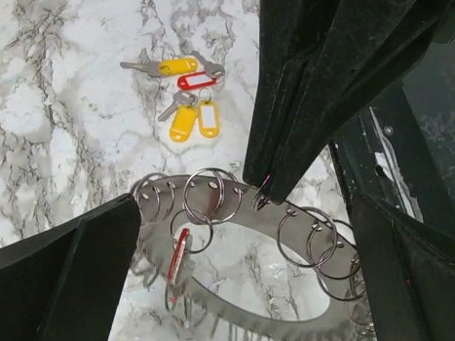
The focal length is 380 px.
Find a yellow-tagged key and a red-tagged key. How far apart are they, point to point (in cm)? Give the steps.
Yellow-tagged key: pixel (178, 65), depth ≈ 47.0 cm
Red-tagged key: pixel (198, 80), depth ≈ 46.4 cm
Difference in the image plane ≈ 3.2 cm
Depth difference = 47.0 − 46.4 = 0.6 cm
Distance = √(difference in the image plane² + depth difference²) = √(3.2² + 0.6²) = 3.3 cm
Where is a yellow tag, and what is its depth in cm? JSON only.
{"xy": [180, 130], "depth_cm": 42.5}
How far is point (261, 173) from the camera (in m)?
0.13
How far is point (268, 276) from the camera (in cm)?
36.5
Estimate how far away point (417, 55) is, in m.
0.14
